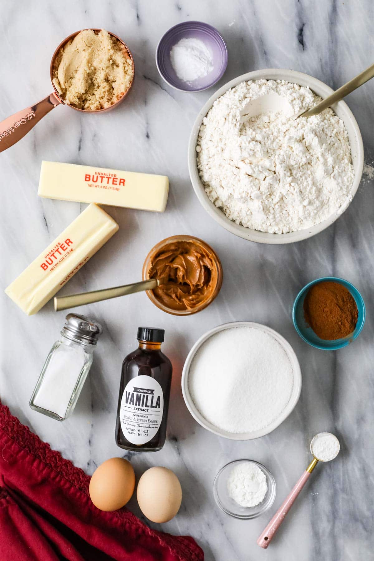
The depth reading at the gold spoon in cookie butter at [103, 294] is 45cm.
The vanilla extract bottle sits 54cm from the camera.
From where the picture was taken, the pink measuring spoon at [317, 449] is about 57cm away.
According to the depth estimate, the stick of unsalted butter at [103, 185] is 56cm from the camera.
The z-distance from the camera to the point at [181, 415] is 59cm.
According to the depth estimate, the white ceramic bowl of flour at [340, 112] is 51cm from the camera.
